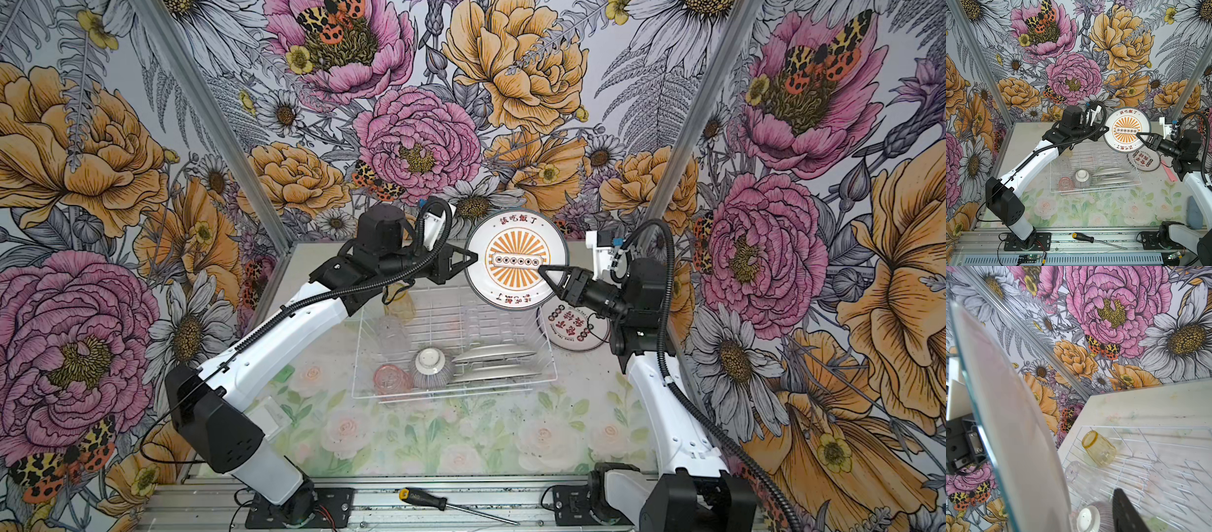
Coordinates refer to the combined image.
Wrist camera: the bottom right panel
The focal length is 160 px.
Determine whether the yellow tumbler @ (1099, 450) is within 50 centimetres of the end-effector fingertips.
yep
